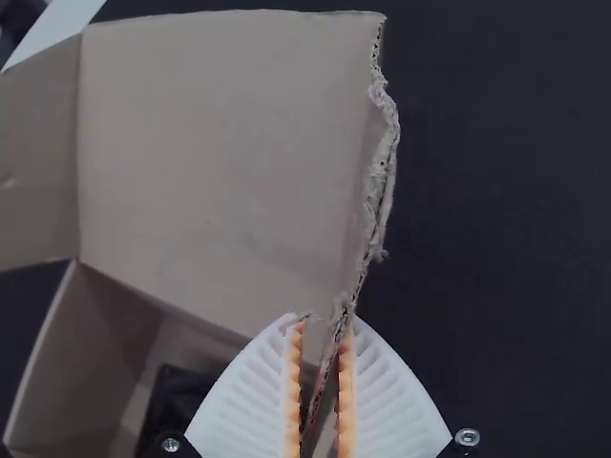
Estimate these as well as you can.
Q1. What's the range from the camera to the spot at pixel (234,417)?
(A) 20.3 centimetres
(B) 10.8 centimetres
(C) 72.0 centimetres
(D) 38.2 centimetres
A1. (B) 10.8 centimetres

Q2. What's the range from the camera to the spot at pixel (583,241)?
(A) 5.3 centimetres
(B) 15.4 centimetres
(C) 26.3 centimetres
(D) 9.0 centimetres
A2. (C) 26.3 centimetres

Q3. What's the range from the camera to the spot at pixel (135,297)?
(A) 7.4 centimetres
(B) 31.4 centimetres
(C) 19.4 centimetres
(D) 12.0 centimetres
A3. (B) 31.4 centimetres

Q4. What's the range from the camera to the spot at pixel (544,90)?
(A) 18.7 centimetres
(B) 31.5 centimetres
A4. (B) 31.5 centimetres

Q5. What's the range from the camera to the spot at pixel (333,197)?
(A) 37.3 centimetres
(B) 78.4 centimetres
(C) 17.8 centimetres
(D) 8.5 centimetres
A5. (C) 17.8 centimetres

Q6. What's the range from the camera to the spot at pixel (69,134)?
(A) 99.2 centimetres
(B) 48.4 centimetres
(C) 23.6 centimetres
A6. (C) 23.6 centimetres

